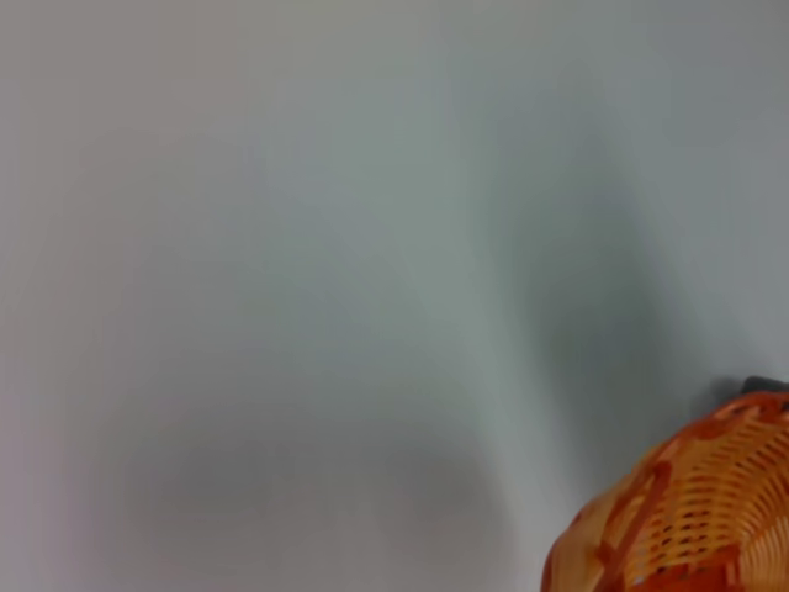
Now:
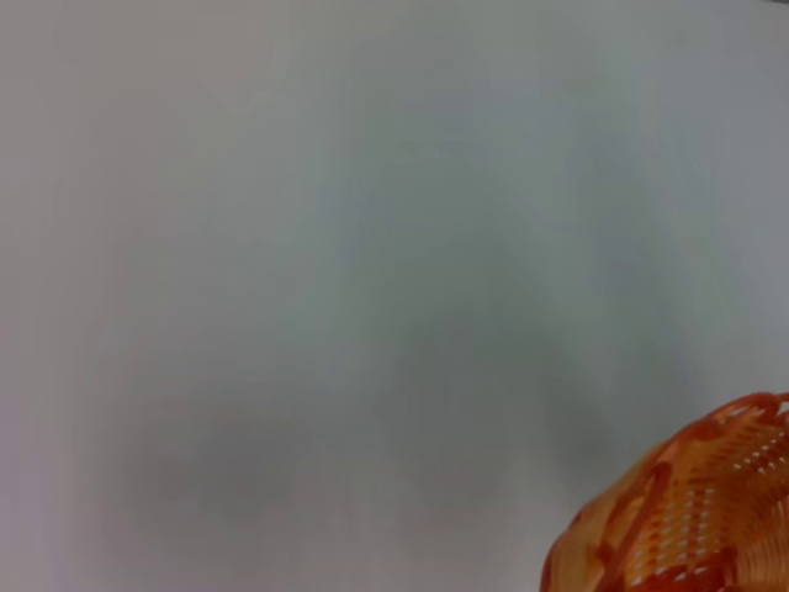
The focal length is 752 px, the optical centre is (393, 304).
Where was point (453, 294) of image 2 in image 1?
[406, 328]
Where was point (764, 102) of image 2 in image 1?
[714, 114]
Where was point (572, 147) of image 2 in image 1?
[520, 173]
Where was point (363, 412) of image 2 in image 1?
[321, 453]
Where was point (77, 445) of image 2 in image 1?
[35, 506]
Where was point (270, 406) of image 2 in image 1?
[227, 453]
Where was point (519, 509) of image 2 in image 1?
[483, 539]
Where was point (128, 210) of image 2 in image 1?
[75, 268]
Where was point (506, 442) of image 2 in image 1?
[467, 472]
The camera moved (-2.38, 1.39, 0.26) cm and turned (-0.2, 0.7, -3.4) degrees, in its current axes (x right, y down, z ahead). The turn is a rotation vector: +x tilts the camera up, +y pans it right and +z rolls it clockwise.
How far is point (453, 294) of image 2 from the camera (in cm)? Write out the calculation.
In image 1: (406, 328)
Lens distortion: small
Corrected for the turn = (406, 328) rotated by (0.2, -0.7, 3.4) degrees = (395, 326)
Shift in x = 395 - 453 = -58 px
Pixels from centre = 395 - 393 = 2 px
Depth = (focal length × move right - pixels from centre × move ahead) / shift = (752 × (-2.38) - 2 × 0.26) / (-58) = (-1789.76 - 0.52) / (-58) = -1790.28 / (-58) = 30.9 cm
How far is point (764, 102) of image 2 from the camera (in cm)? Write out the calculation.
In image 1: (714, 114)
Lens distortion: small
Corrected for the turn = (714, 114) rotated by (0.2, -0.7, 3.4) degrees = (714, 131)
Shift in x = 714 - 764 = -50 px
Pixels from centre = 714 - 393 = 321 px
Depth = (focal length × move right - pixels from centre × move ahead) / shift = (752 × (-2.38) - 321 × 0.26) / (-50) = (-1789.76 - 83.46) / (-50) = -1873.22 / (-50) = 37.5 cm
